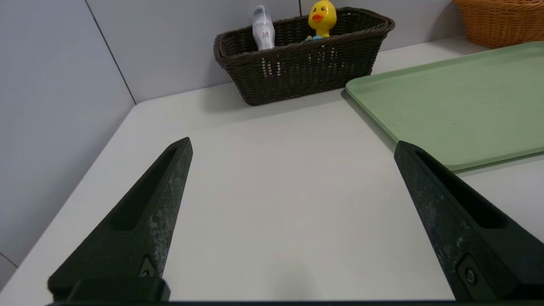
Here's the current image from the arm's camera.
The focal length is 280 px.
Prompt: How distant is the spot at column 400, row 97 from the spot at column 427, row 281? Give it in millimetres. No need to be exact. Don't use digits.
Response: Three hundred millimetres

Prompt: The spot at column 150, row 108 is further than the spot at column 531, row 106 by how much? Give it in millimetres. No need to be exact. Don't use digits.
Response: Two hundred forty-seven millimetres

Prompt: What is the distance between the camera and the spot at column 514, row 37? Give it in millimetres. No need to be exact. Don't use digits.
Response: Four hundred eighty-eight millimetres

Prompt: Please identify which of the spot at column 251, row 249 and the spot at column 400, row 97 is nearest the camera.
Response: The spot at column 251, row 249

